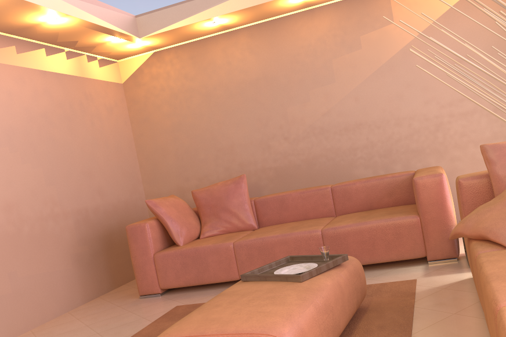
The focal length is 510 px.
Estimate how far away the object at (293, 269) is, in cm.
276.7
